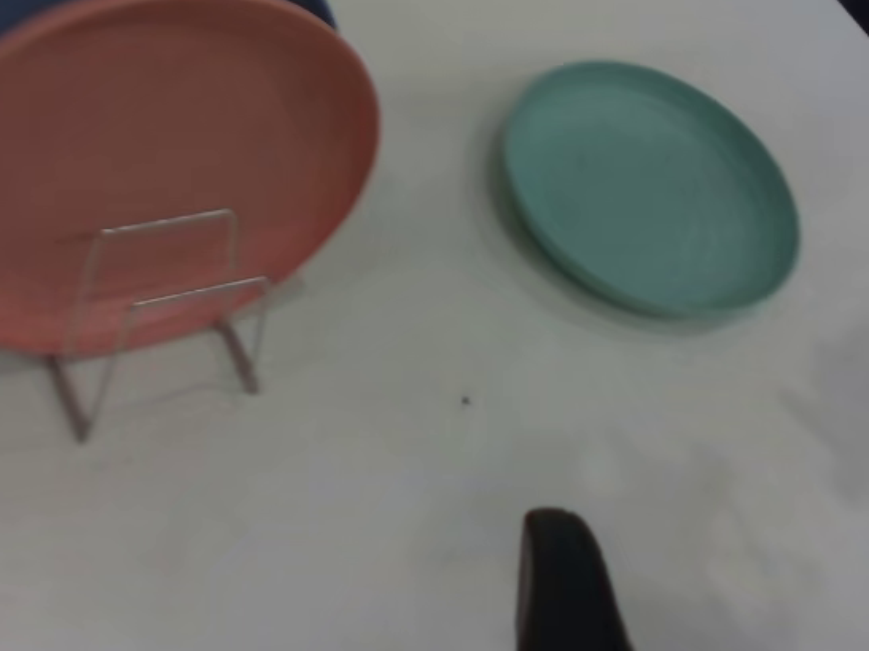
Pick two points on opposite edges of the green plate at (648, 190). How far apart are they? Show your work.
Real span ≈ 19.2 cm
Edges: (516, 109), (785, 277)
Apparent span = √((785 - 516)² + (277 - 109)²) = 317 px
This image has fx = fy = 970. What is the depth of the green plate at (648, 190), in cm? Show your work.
Distance = focal length · real span / apparent span = 970 · 19.2 / 317 = 58.8 cm
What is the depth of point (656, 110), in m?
0.659
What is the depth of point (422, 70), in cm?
63.4
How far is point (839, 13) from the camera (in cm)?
81.5
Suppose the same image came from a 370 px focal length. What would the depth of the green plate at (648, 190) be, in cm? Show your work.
Distance = focal length · real span / apparent span = 370 · 19.2 / 317 = 22.4 cm
